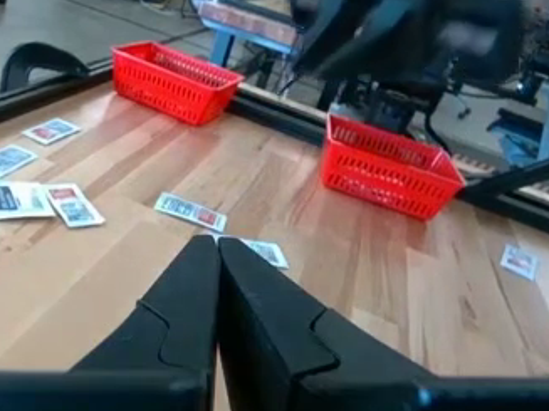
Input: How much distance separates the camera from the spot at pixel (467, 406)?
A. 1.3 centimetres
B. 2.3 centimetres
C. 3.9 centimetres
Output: C
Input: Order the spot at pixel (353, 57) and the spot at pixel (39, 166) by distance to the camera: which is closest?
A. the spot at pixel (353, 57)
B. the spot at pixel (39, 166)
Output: A
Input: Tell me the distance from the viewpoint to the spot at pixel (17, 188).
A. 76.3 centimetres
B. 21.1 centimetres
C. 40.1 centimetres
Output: C
